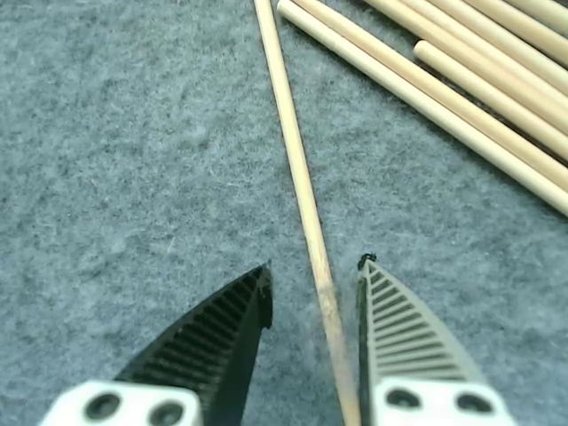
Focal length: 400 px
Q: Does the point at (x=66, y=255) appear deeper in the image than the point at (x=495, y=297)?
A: yes
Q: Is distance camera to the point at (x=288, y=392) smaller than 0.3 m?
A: yes
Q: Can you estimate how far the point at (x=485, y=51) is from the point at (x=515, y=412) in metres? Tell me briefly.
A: Roughly 0.112 m.
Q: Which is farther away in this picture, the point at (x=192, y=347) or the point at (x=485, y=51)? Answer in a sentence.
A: I think the point at (x=485, y=51).
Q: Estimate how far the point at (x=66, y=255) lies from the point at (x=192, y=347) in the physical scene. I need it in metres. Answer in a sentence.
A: The distance is about 0.085 m.
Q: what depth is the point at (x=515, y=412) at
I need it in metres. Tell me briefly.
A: Close to 0.121 m.
